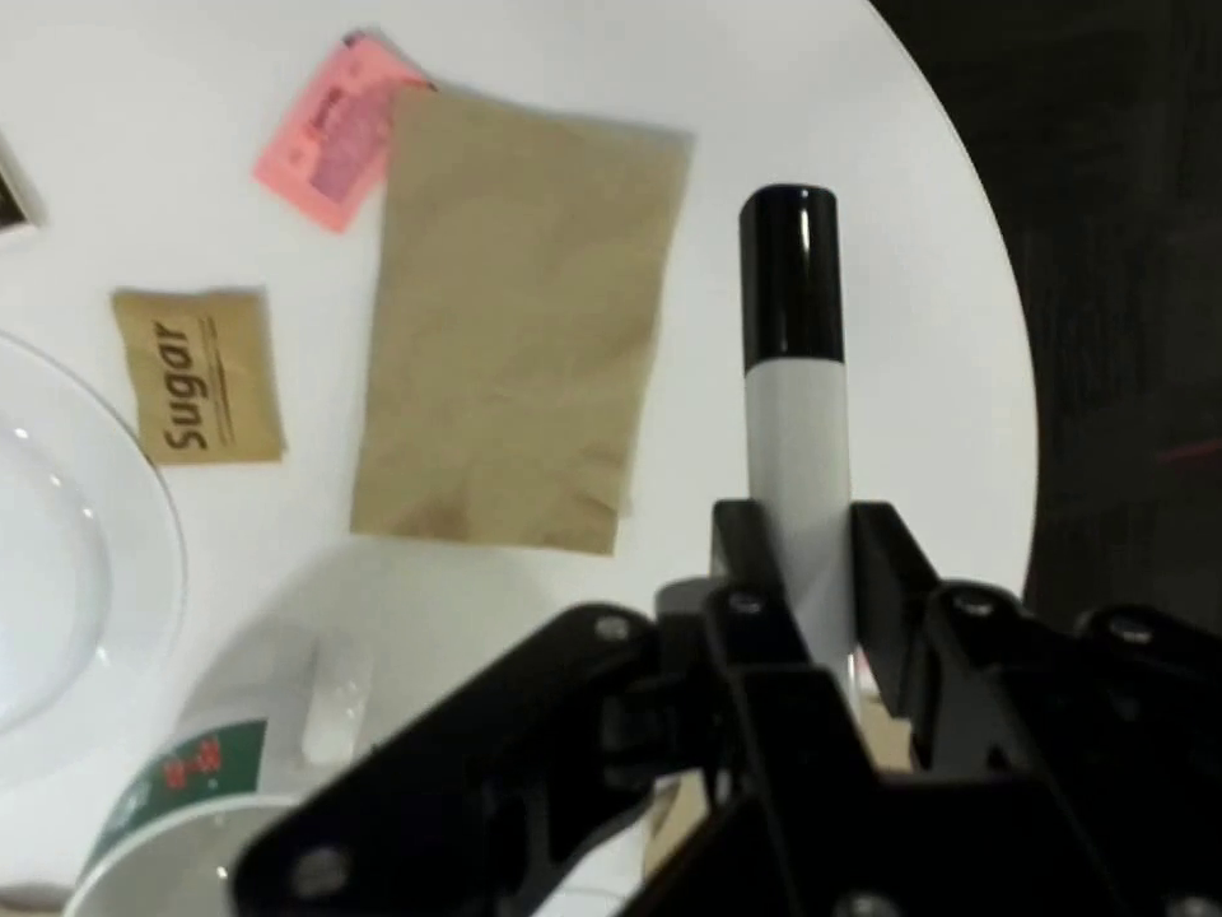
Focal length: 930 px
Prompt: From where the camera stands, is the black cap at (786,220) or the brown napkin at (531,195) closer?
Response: black cap

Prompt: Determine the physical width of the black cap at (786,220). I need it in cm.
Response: 1.8

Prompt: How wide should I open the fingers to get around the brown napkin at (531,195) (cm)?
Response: 10.6

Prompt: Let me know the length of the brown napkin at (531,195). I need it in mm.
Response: 164

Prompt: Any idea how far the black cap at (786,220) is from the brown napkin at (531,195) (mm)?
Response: 191

